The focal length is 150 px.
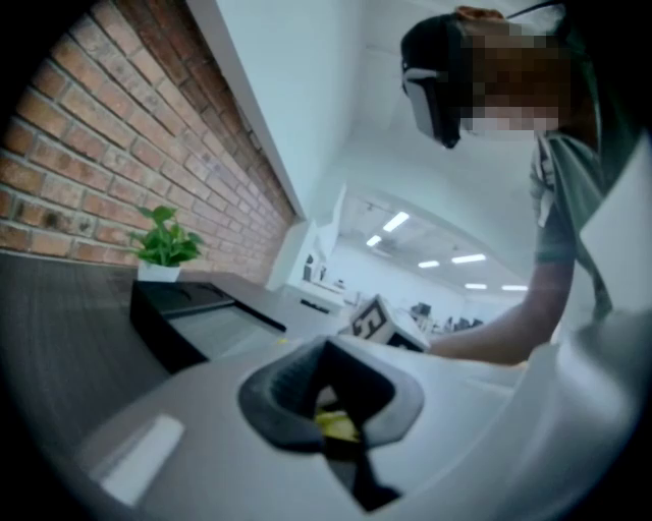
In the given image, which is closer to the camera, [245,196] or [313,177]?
[245,196]

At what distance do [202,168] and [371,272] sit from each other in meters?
5.781

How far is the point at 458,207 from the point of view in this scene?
1645 mm

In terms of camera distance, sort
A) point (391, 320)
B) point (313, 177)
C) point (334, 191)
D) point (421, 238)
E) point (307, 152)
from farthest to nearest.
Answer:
point (421, 238) → point (334, 191) → point (313, 177) → point (307, 152) → point (391, 320)

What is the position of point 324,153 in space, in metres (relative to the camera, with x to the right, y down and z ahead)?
(-0.035, -0.961, 1.199)

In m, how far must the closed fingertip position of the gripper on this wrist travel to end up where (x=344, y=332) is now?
0.095

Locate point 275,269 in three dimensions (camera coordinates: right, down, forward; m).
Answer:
(-0.525, 0.080, 1.481)

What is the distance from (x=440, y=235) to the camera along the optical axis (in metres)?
3.498

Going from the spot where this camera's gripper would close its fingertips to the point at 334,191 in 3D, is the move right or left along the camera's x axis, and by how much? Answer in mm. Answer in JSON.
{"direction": "right", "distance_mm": 58}

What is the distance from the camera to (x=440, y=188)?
5.451ft

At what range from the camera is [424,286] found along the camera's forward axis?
5.378 metres

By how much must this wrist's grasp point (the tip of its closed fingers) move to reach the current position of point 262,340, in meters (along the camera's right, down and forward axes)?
(-0.131, 0.095, 0.145)

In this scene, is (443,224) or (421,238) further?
(421,238)

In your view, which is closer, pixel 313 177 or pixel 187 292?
pixel 187 292

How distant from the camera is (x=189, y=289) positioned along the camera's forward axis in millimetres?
258

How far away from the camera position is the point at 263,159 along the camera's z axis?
0.715m

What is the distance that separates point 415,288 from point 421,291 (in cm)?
28.1

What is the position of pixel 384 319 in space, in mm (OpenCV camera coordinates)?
(57, 59, 145)

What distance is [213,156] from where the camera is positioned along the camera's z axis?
435mm

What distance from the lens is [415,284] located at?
5442 mm

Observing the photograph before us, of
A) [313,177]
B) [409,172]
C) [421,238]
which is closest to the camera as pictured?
[313,177]

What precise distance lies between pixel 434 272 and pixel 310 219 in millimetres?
5707

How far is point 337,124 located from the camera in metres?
1.158

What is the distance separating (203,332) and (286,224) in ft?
4.356

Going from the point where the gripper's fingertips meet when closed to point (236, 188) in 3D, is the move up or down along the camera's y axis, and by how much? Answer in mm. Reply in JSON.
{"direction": "up", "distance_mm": 404}

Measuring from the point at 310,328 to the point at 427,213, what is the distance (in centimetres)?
194.9

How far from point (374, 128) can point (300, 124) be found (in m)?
1.776
